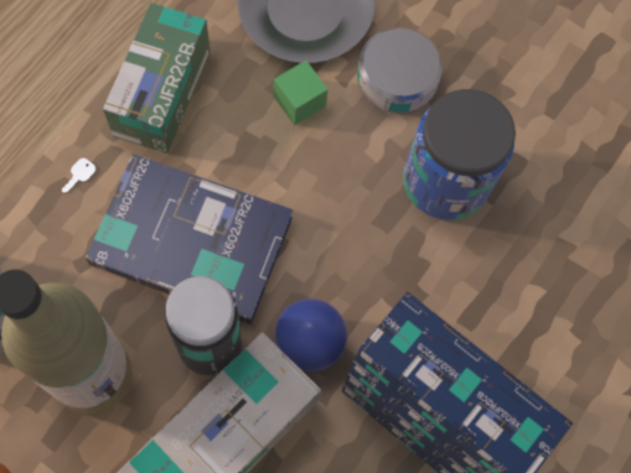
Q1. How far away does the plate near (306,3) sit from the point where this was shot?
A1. 104.3 centimetres

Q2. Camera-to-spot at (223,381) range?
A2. 84.5 centimetres

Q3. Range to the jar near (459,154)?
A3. 86.1 centimetres

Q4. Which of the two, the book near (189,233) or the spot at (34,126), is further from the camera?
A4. the spot at (34,126)

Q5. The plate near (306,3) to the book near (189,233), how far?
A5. 29.5 centimetres

